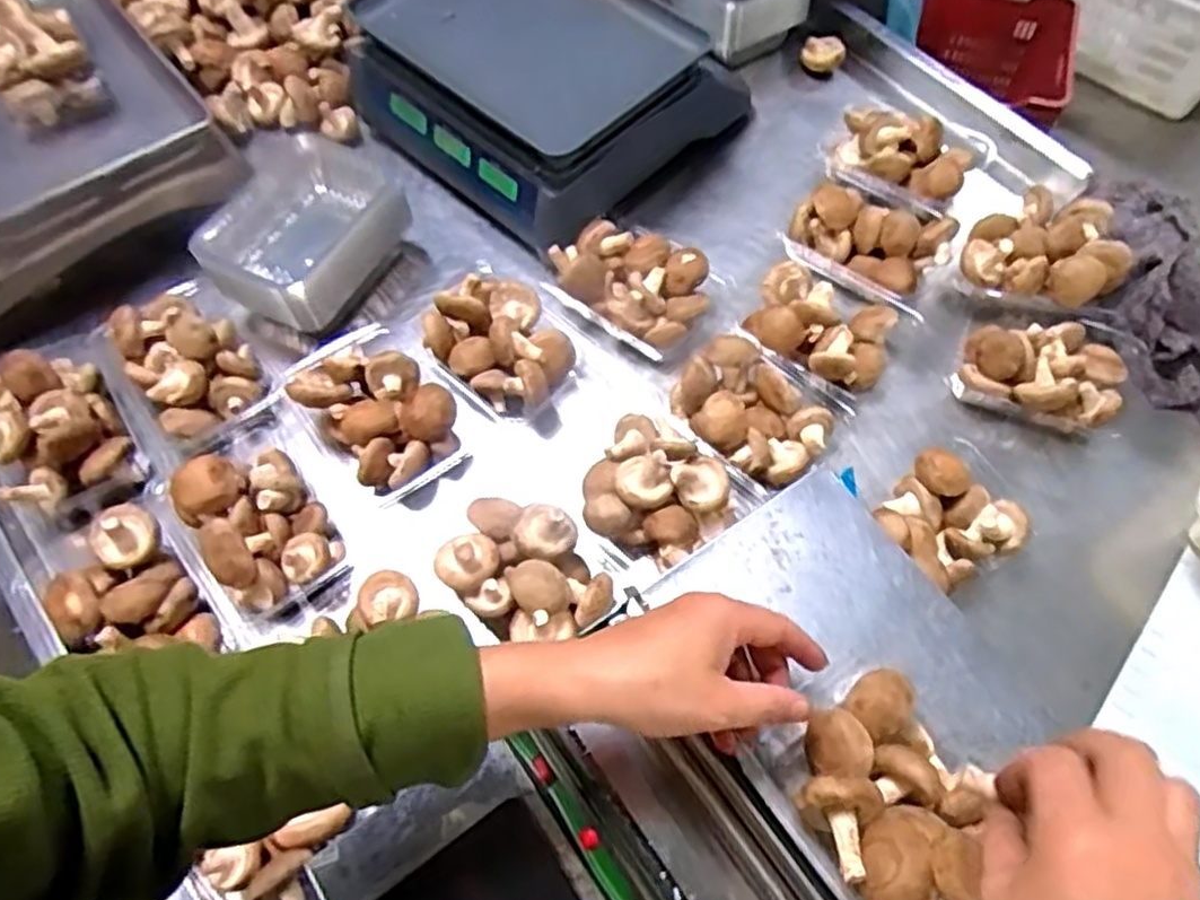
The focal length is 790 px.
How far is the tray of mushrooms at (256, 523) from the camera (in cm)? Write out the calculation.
Opposite edges: (199, 453), (291, 612)
Real size ≈ 15.8 cm
Size in pixels = √((291 - 199)² + (612 - 453)²) = 184 px
Distance from the camera = focal length × real size / size in pixels = 790 × 15.8 / 184 = 67.8 cm
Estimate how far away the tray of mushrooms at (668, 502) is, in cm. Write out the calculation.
Opposite edges: (614, 429), (736, 517)
Real size ≈ 13.4 cm
Size in pixels = √((736 - 614)² + (517 - 429)²) = 150 px
Distance from the camera = focal length × real size / size in pixels = 790 × 13.4 / 150 = 70.6 cm
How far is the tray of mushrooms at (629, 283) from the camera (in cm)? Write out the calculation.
Opposite edges: (553, 246), (690, 334)
Real size ≈ 16.6 cm
Size in pixels = √((690 - 553)² + (334 - 246)²) = 163 px
Distance from the camera = focal length × real size / size in pixels = 790 × 16.6 / 163 = 80.5 cm
